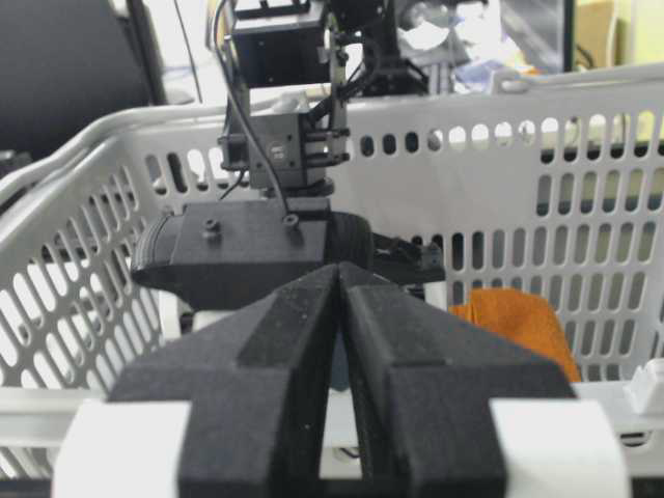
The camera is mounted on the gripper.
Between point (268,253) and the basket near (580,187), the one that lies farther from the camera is the basket near (580,187).
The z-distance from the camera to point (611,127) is 16.1 inches.
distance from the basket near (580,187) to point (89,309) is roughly 12.3 inches
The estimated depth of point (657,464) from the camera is 9.1 inches.
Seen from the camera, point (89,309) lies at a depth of 15.7 inches.
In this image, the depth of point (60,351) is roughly 14.2 inches.
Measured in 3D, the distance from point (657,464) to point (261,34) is 9.3 inches.
